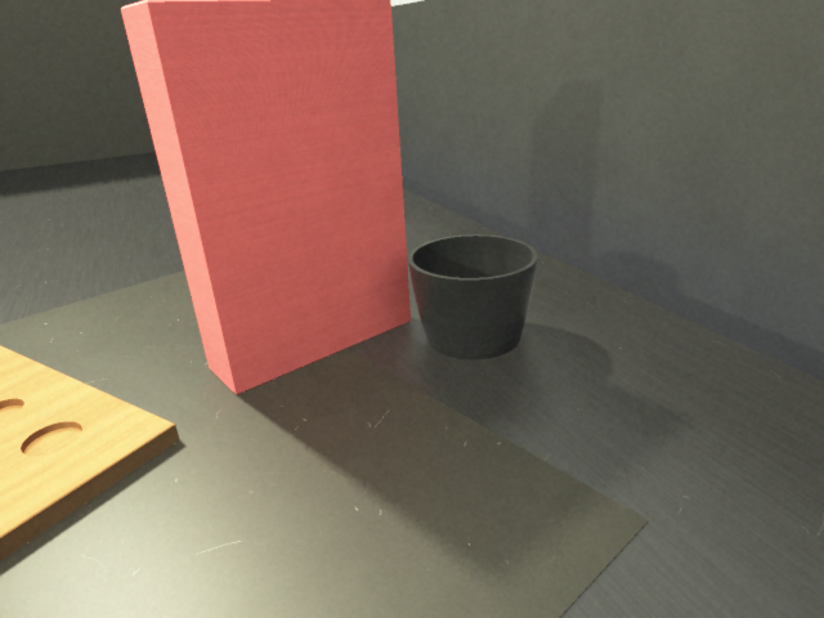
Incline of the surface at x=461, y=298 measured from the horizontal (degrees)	83°
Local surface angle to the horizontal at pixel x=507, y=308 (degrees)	81°
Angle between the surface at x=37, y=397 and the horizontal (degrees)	0°
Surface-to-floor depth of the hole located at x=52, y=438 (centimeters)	0.3 centimeters
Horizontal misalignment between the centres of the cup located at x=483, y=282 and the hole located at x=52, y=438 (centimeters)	20.9 centimeters
